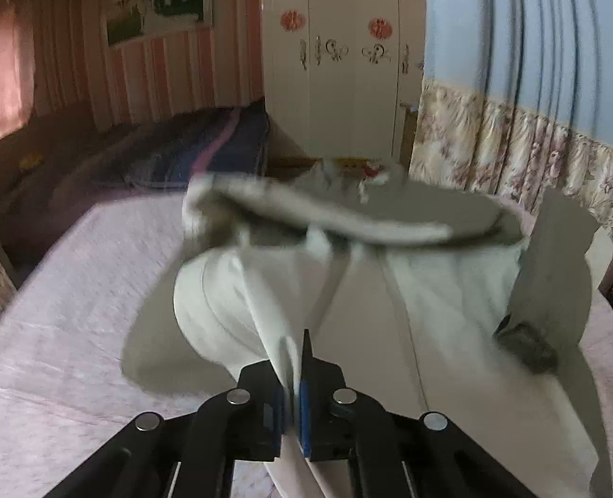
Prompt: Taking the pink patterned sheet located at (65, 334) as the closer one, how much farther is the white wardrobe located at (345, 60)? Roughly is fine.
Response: Estimated 6 ft.

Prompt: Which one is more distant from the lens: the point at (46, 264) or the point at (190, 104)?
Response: The point at (190, 104) is further.

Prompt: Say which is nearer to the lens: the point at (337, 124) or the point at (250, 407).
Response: That would be the point at (250, 407).

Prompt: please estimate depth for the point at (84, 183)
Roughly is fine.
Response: I'd say 4 ft.

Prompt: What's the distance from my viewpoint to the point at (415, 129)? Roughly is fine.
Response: 6 ft.

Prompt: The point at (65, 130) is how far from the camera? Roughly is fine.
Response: 7 ft or so.

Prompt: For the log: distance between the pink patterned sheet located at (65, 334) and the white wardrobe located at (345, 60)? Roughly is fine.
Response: Best guess: 9 ft.

